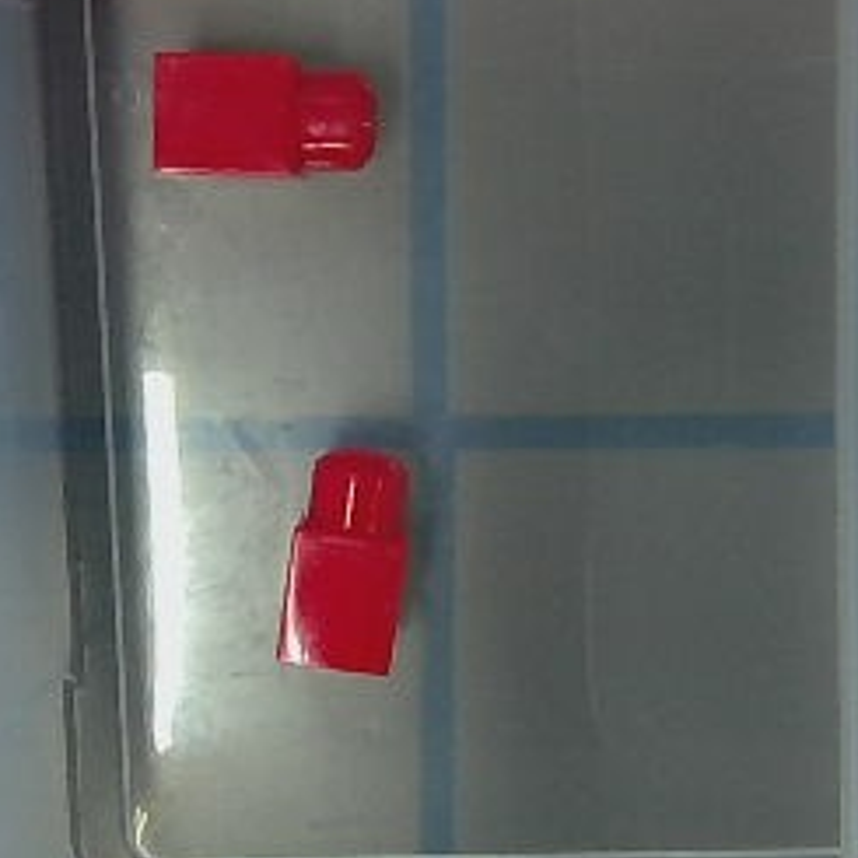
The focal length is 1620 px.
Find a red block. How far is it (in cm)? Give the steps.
Pixel: (232, 113)
Edge pixels: (155, 113), (376, 113)
Size in the image = 376 - 155 = 221 px
True size ≈ 5.6 cm
Depth = focal length · true size / size in the image = 1620 · 5.6 / 221 = 41.0 cm
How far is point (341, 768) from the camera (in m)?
0.469
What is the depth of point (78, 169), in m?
0.452
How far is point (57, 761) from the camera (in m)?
0.466
